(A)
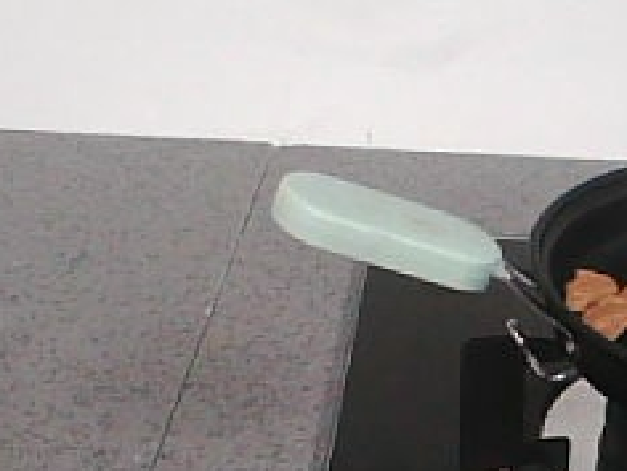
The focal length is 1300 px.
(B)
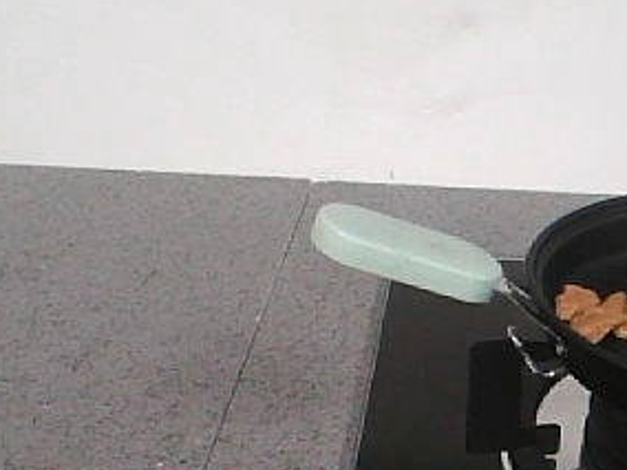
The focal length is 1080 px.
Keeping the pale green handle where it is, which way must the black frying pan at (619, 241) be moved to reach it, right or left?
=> Left
